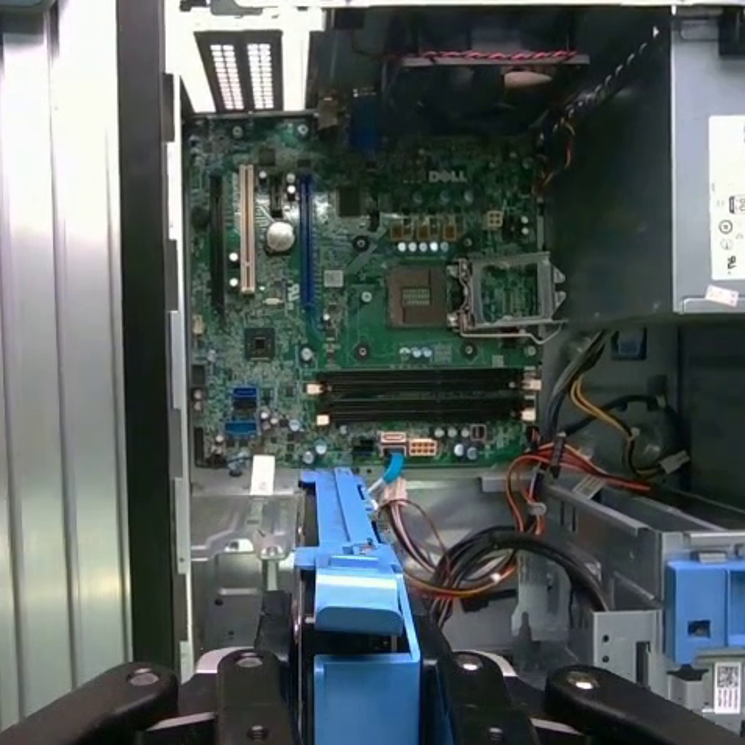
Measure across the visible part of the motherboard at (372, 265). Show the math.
True size ~ 21.5 cm
Opposite edges: (372, 155), (372, 463)
Apparent size = 463 - 155 = 308 px
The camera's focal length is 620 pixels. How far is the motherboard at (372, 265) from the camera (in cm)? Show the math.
Distance = focal length * true size / apparent size = 620 * 21.5 / 308 = 43.3 cm
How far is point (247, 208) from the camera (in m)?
0.416
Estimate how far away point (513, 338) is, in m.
0.429
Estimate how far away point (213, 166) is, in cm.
42.6
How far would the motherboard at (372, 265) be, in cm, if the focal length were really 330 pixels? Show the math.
Distance = focal length * true size / apparent size = 330 * 21.5 / 308 = 23.0 cm
